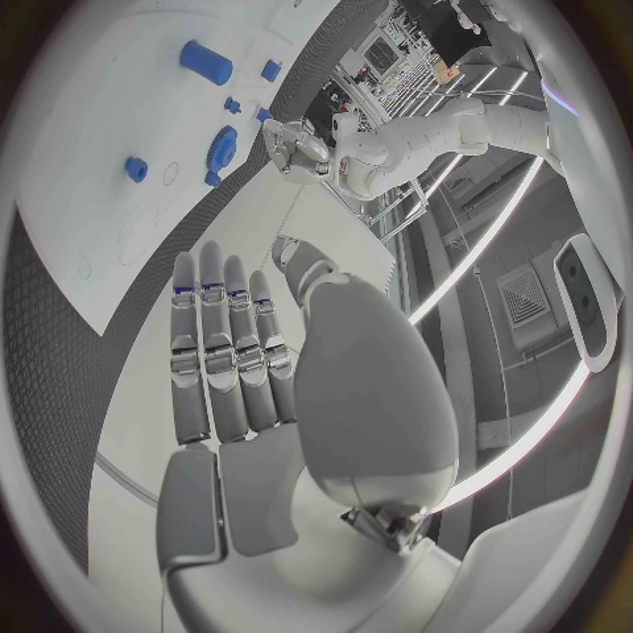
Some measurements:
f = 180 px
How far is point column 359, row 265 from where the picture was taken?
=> Maybe 57.5 in.
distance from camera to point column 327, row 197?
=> Depth: 48.7 in.
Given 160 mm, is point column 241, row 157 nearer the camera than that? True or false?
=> false
